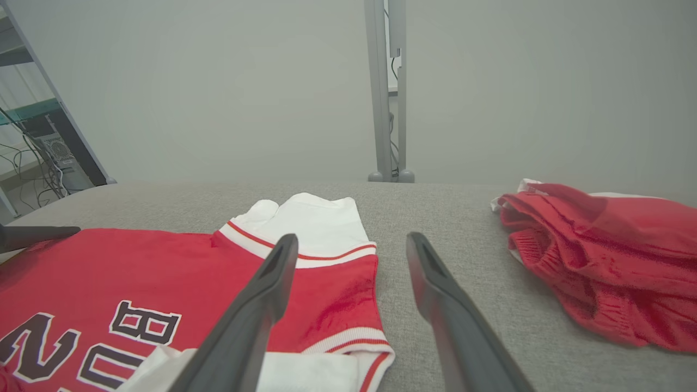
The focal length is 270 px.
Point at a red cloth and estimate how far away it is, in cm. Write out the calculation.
Pixel: (608, 246)
Edge pixels: (590, 329), (608, 197)
Size in the image = sqrt((608 - 590)**2 + (329 - 197)**2) = 133 px
Physical size ~ 7.2 cm
Depth = focal length * physical size / size in the image = 270 * 7.2 / 133 = 14.6 cm
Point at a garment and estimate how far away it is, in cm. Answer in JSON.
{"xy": [112, 292], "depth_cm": 21.8}
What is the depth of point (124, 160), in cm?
85.7
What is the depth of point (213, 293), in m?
0.204
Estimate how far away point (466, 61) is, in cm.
50.5
